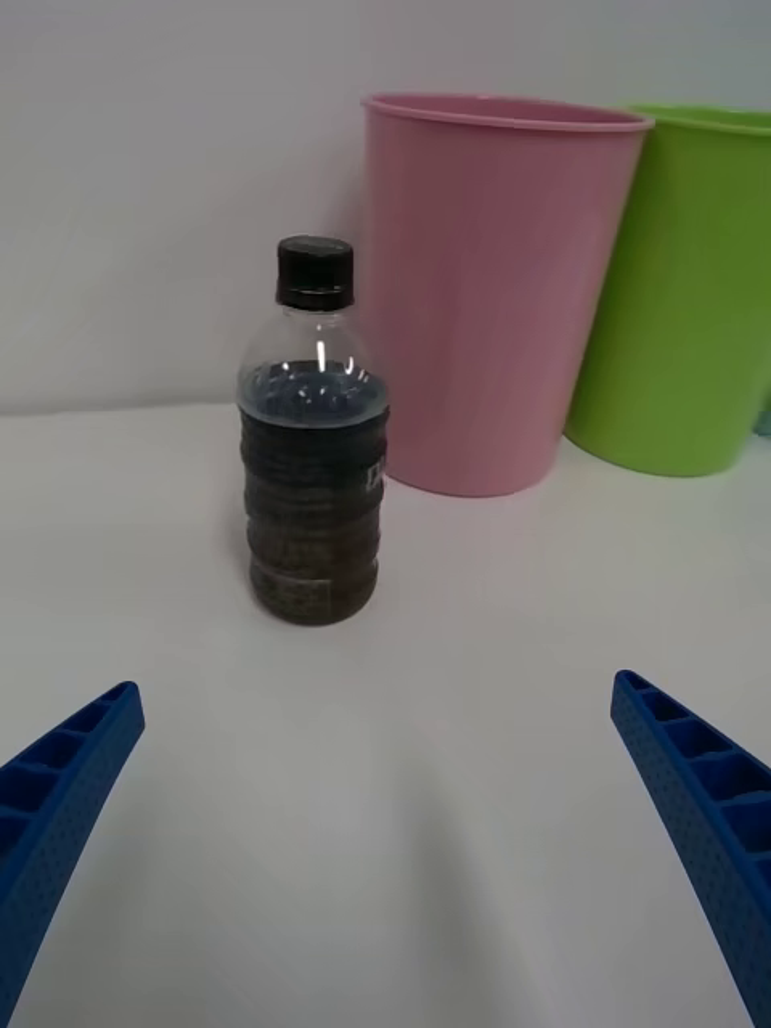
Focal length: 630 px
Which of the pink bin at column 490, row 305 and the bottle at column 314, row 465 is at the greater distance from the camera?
The pink bin
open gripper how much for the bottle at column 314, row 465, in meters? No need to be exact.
0.06m
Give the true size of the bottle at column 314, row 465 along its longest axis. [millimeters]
181mm
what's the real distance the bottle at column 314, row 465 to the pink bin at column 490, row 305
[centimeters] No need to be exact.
16cm
